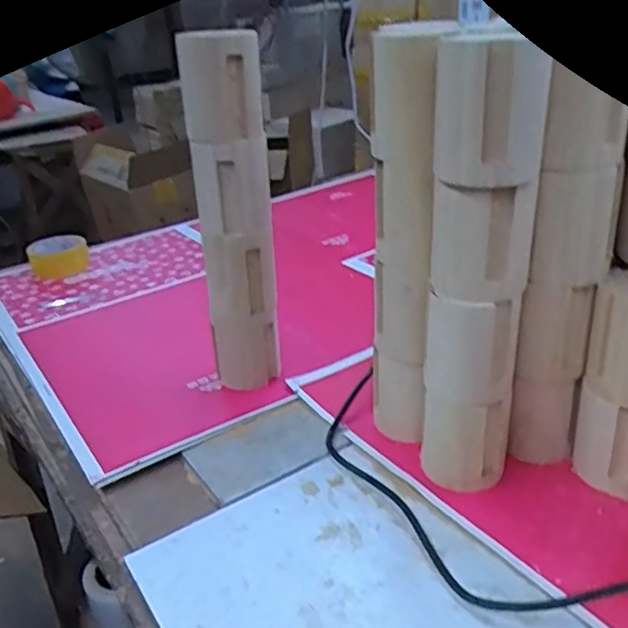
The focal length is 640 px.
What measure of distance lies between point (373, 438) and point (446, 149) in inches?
12.98

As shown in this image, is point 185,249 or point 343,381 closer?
point 343,381

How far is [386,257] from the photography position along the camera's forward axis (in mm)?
607

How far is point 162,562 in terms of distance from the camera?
21.48 inches

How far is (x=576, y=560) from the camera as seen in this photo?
52.4 cm

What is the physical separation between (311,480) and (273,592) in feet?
0.447

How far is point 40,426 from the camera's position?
80.7cm

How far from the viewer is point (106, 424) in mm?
1423

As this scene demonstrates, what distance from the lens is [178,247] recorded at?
4.353ft

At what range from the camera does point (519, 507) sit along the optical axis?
0.579 meters

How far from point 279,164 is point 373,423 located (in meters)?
2.113

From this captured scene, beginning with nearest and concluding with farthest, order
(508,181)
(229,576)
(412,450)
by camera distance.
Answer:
(508,181), (229,576), (412,450)

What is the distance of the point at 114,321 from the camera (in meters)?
1.153

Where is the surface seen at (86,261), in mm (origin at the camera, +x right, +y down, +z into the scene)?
(-468, -109, 1310)

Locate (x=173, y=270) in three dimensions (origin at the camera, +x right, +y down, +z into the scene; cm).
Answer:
(-26.6, -8.2, 120.4)

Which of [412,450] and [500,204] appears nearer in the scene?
[500,204]

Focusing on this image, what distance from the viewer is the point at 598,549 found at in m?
0.531

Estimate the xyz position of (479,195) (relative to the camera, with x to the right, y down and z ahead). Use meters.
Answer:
(0.127, -0.091, 0.490)

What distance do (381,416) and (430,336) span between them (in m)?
0.155

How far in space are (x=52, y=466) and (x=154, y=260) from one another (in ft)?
1.929

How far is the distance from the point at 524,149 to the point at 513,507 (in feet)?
1.046

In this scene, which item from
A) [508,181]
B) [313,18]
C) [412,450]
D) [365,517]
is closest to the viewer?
[508,181]

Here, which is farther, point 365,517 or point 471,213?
point 365,517
